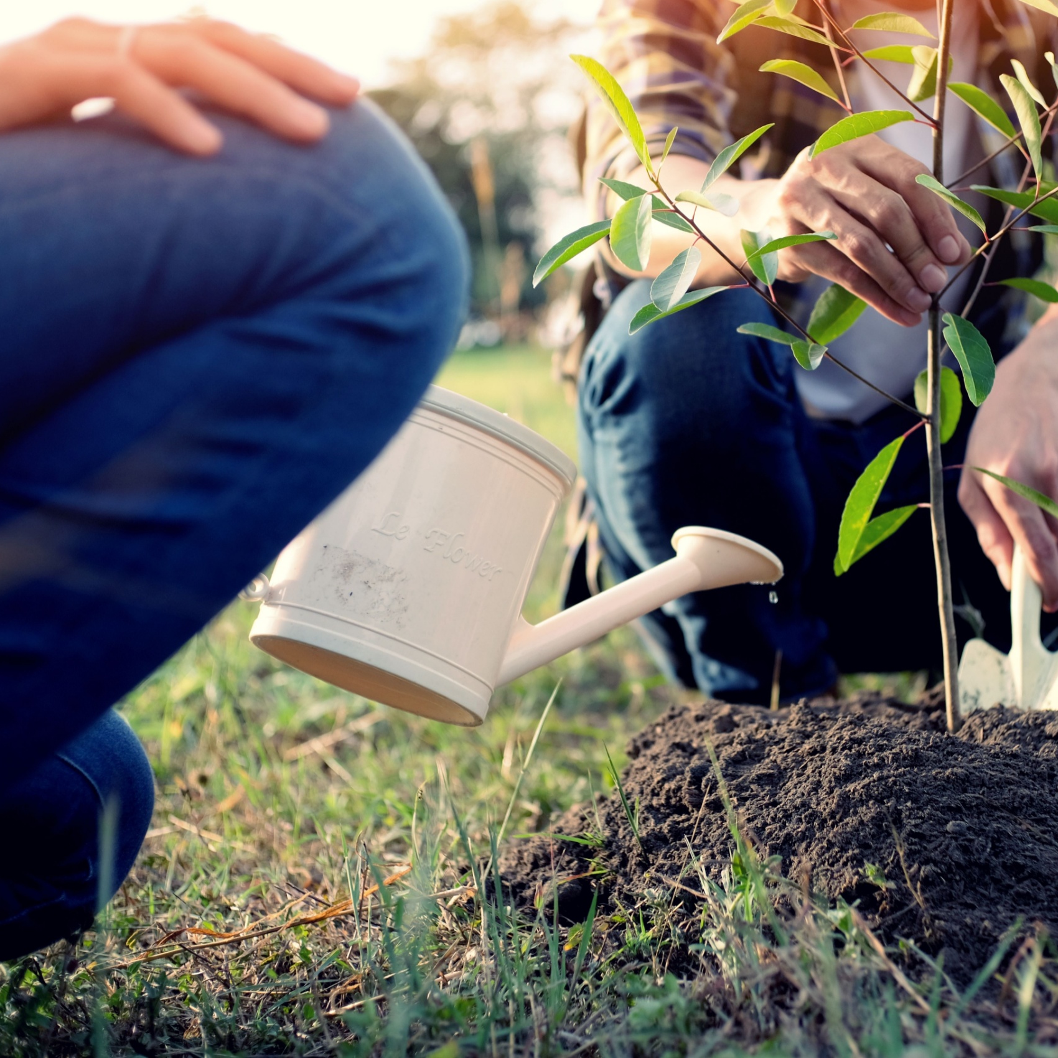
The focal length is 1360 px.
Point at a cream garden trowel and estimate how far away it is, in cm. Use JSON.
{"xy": [1021, 660], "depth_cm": 89.6}
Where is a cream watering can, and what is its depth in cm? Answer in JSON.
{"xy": [455, 569], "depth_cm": 80.0}
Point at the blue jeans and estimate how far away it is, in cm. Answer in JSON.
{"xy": [801, 473], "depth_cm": 105.6}
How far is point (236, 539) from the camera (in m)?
0.625
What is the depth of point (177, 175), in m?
0.594
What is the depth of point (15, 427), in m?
0.601
